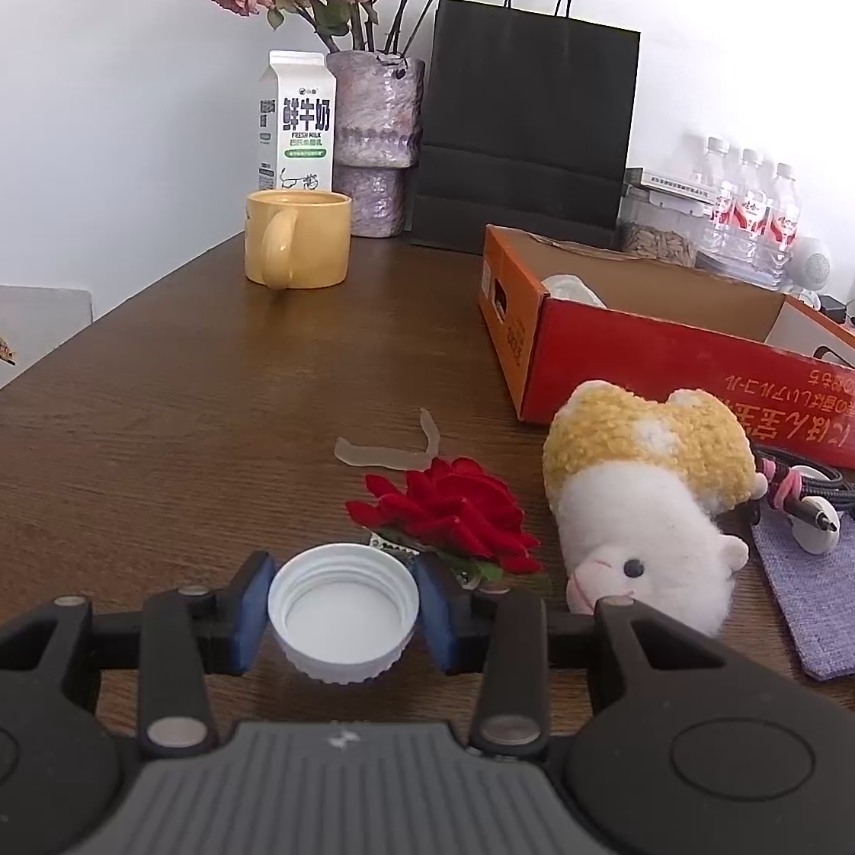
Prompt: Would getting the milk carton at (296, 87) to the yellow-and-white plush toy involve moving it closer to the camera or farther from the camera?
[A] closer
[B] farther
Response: [A]

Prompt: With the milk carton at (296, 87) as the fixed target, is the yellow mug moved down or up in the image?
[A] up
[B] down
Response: [A]

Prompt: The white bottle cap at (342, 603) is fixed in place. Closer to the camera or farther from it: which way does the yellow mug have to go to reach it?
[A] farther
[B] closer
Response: [B]

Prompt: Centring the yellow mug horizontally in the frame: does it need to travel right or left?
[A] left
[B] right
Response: [B]

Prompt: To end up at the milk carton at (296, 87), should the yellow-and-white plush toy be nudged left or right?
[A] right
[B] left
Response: [B]

